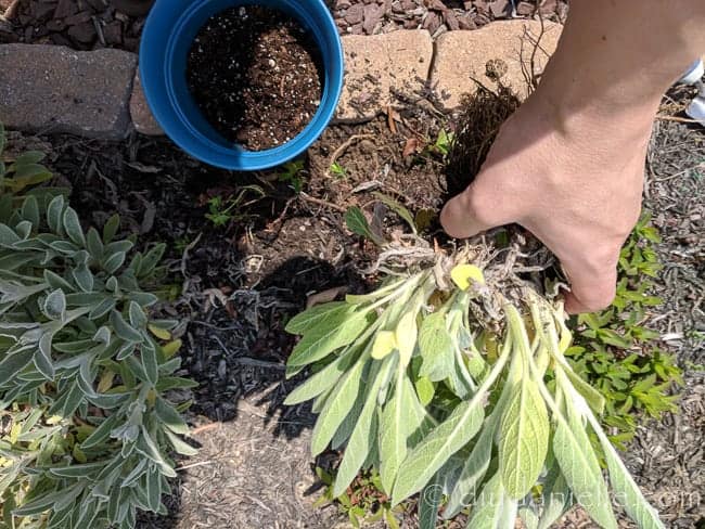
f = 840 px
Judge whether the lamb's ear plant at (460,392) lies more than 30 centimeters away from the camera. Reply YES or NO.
YES
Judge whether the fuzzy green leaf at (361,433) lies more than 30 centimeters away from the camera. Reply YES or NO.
YES
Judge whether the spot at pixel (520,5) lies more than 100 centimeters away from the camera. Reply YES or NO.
NO
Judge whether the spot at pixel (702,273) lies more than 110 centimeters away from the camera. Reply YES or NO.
NO
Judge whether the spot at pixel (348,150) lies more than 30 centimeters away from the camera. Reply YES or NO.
YES
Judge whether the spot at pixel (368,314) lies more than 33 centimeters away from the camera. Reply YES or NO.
YES
